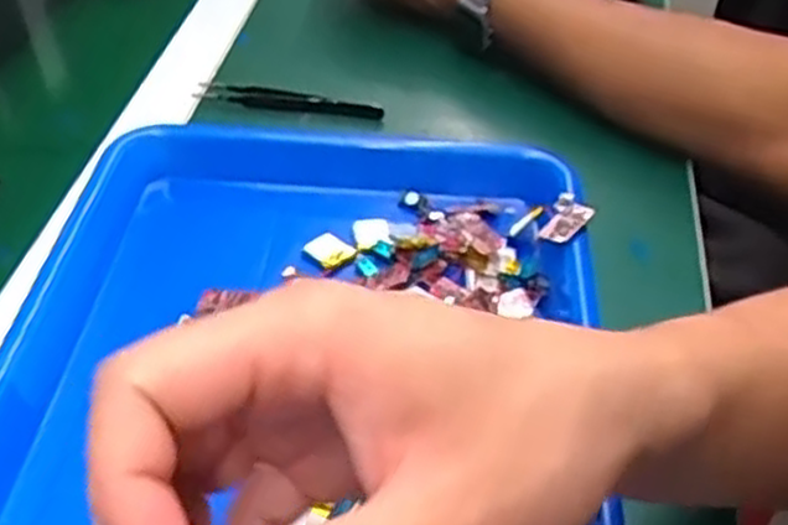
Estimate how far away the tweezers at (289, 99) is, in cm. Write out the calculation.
Opposite edges: (198, 92), (383, 113)
Actual size across the view ≈ 11.5 cm
Size in the image = √((383 − 198)² + (113 − 92)²) = 186 px
Focal length ≈ 930 px
Distance = focal length × actual size / size in the image = 930 × 11.5 / 186 = 57.5 cm
